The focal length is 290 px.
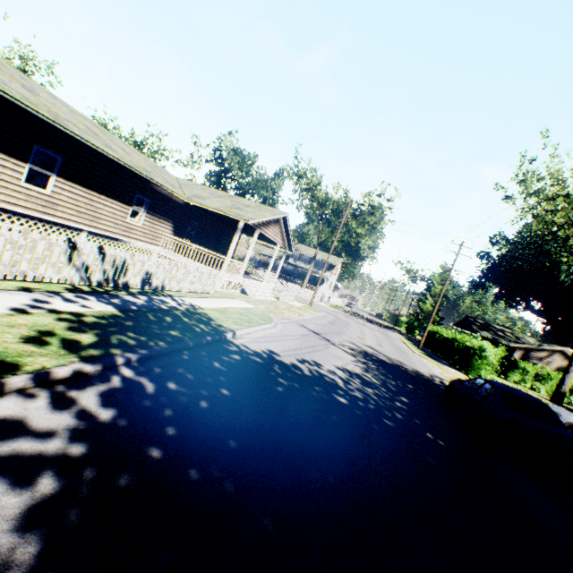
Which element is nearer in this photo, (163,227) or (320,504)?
(320,504)

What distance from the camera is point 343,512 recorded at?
3469 mm

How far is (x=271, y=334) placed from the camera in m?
11.4

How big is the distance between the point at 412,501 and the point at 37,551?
4.39m

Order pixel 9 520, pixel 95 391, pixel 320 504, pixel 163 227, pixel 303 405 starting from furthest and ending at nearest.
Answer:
pixel 163 227 > pixel 303 405 > pixel 95 391 > pixel 320 504 > pixel 9 520

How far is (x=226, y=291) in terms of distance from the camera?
18.4 metres

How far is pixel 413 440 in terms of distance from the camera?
637cm

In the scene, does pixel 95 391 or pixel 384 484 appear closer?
pixel 95 391

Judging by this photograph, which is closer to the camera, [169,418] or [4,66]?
[169,418]

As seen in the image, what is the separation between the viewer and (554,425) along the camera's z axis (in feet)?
24.7

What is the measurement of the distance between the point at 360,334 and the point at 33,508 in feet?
74.5

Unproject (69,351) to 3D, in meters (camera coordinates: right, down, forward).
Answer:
(-3.38, 1.01, 4.46)

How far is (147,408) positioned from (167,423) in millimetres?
393

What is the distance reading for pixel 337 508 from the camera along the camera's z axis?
3494mm

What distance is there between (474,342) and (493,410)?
17.1m

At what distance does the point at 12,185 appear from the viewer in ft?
34.7

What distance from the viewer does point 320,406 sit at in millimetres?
6309

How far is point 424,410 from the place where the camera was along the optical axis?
356 inches

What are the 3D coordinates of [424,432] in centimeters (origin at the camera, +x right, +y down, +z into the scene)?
(344, 364, 712)

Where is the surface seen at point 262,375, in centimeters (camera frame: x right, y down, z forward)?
(-56, 211, 680)

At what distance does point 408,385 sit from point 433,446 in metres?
5.43

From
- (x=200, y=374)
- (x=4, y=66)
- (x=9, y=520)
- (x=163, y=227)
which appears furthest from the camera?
(x=163, y=227)

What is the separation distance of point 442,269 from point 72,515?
7667 centimetres
